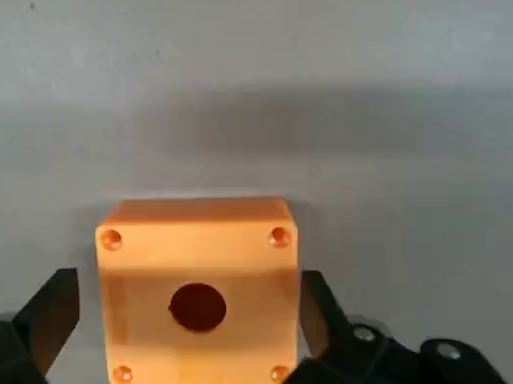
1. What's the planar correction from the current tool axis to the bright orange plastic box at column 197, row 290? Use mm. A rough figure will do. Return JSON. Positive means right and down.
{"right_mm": 3, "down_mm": 5}
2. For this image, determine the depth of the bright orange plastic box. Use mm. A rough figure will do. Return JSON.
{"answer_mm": 154}
